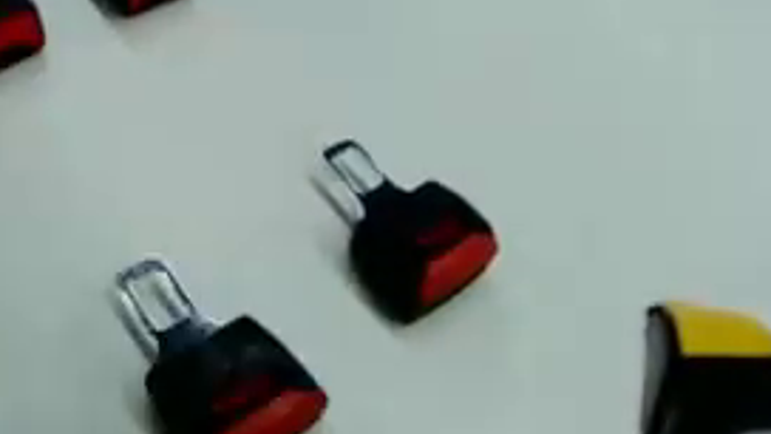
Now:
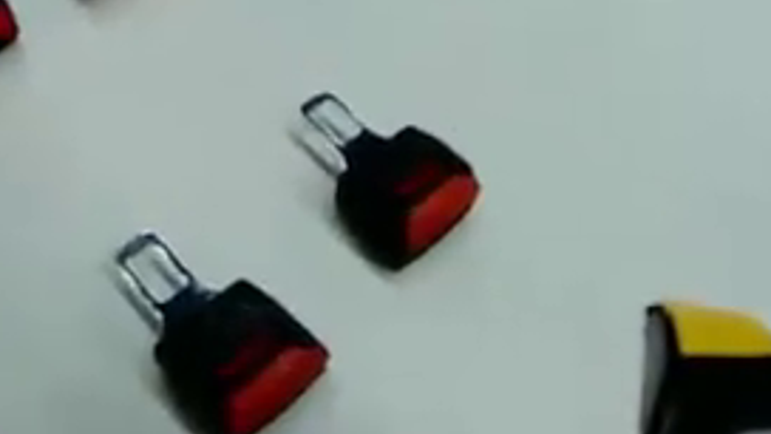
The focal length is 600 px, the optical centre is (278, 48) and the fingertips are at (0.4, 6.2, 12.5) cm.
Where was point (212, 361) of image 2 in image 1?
[206, 397]
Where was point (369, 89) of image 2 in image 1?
[391, 139]
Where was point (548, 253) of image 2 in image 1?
[560, 318]
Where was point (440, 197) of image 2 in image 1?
[458, 254]
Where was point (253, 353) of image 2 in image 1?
[250, 392]
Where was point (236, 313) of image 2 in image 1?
[237, 349]
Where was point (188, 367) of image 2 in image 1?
[180, 401]
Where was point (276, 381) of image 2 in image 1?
[270, 423]
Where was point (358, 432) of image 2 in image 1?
out of view
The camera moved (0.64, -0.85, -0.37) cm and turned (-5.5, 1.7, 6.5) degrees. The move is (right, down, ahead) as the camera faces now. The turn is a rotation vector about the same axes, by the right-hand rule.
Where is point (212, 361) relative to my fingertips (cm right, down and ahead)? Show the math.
Match in image 1: (206, 397)
Lens distortion: too large to triangulate
Depth by eye ≈ 18.0 cm
Right of the camera ≈ -2.2 cm
Down from the camera ≈ 10.5 cm
From the fingertips = (right, down, depth) − fingertips = (-2.2, 10.5, 18.0) − (0.4, 6.2, 12.5) = (-2.6, 4.3, 5.5) cm
Between the fingers? no
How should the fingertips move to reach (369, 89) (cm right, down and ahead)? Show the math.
Match in image 1: (391, 139)
Lens distortion: too large to triangulate
Depth by eye ≈ 30.3 cm
Right of the camera = (x − centre x) × depth / focal length = (369 − 278) × 30.3 / 600 = 4.6 cm
Down from the camera = (y − centre y) × depth / focal length = (89 − 48) × 30.3 / 600 = 2.1 cm
From the fingertips = (right, down, depth) − fingertips = (4.6, 2.1, 30.3) − (0.4, 6.2, 12.5) = (4.2, -4.1, 17.8) cm
Between the fingers? no
